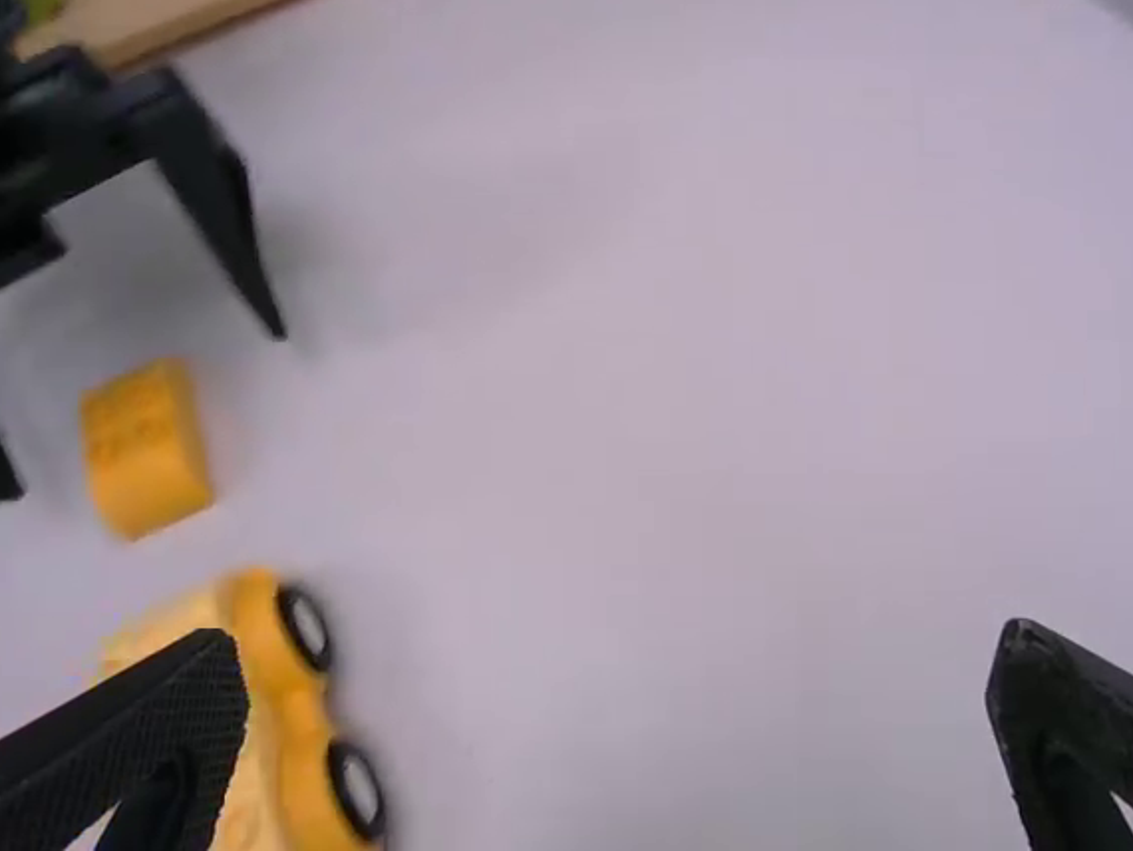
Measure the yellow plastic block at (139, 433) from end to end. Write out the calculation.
Real size ≈ 5.4 cm
Endpoints: (128, 375), (158, 527)
Size in the image = √((158 - 128)² + (527 - 375)²) = 155 px
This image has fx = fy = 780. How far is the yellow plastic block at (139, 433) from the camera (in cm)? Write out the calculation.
Distance from the camera = focal length × real size / size in the image = 780 × 5.4 / 155 = 27.2 cm
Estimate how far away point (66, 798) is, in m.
0.066
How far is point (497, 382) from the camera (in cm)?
27.8
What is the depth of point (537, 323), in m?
0.288
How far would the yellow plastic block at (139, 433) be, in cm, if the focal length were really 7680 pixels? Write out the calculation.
Distance from the camera = focal length × real size / size in the image = 7680 × 5.4 / 155 = 267.6 cm
